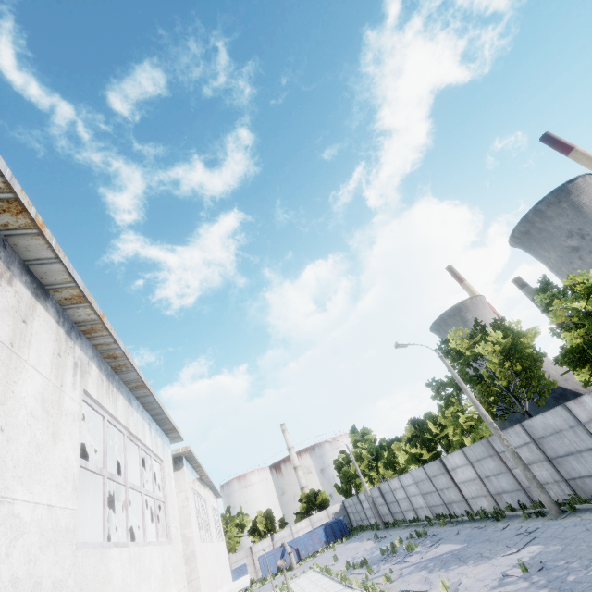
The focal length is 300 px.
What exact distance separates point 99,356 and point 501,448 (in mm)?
21076

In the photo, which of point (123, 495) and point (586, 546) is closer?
point (123, 495)

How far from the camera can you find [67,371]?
433 centimetres

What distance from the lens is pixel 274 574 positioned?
114 feet

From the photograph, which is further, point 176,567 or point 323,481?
point 323,481

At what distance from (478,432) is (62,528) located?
31.5 m

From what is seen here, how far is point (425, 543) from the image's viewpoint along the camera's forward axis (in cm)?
1927

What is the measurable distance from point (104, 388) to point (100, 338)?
99cm

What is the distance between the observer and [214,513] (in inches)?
814

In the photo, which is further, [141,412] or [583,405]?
[583,405]

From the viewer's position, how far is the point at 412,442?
2931cm

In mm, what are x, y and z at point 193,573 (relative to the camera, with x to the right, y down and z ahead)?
(-3580, 9735, 10367)

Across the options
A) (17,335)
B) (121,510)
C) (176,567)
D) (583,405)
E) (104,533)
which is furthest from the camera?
(583,405)

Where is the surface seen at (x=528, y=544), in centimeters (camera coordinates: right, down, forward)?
(962, 1027, 1223)

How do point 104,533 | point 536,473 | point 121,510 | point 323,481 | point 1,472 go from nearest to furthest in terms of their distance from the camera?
point 1,472
point 104,533
point 121,510
point 536,473
point 323,481

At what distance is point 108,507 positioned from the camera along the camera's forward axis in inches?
357

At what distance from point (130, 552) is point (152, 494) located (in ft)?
7.70

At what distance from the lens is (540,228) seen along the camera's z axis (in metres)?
79.8

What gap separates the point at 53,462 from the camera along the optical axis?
11.4 feet

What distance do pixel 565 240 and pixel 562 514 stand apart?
87.4 metres

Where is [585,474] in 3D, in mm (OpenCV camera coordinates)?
(13195, 8144, 13469)

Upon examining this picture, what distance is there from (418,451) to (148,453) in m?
29.6

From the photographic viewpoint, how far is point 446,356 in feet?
76.7
